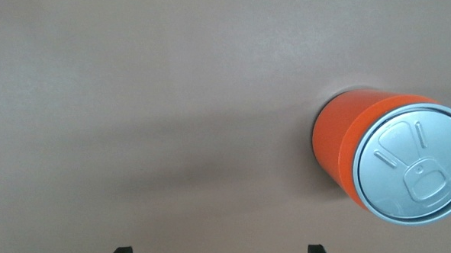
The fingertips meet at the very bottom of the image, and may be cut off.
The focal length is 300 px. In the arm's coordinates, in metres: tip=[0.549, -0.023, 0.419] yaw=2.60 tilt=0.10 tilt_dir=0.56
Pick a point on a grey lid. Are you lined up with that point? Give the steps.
Grey lid: at (417, 165)
Spot straight below the gripper: (243, 128)
Error right in the image: about 0.232 m
Error up in the image: about -0.018 m
Image right, in the arm's axes = (cos(yaw), sin(yaw)) = (cos(2.60), sin(2.60)) = (-0.857, 0.516)
Image up, in the arm's axes = (-sin(yaw), cos(yaw)) = (-0.516, -0.857)
Move = error right * image right + error up * image up = 0.232 * (-0.857, 0.516) + (-0.018) * (-0.516, -0.857) = (-0.190, 0.135) m
New position = tip + move = (0.549, -0.023) + (-0.190, 0.135) = (0.359, 0.112) m
Length of the move = sqrt((-0.190)^2 + 0.135^2) = 0.233 m
Lined up (within 0.02 m)? 0.233 >= 0.02, so no
